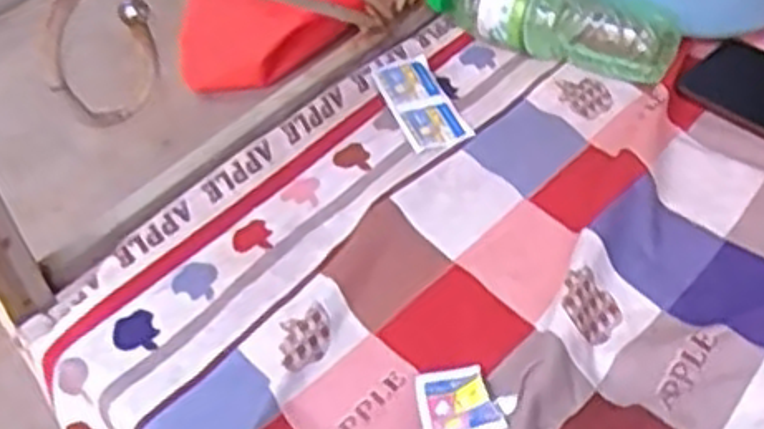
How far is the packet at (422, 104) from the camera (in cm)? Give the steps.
Opposite edges: (394, 60), (447, 148)
Actual span ≈ 8.1 cm
Span in pixels = √((447 - 394)² + (148 - 60)²) = 103 px
Focal length ≈ 1010 px
Distance from the camera = focal length × actual span / span in pixels = 1010 × 8.1 / 103 = 79.4 cm
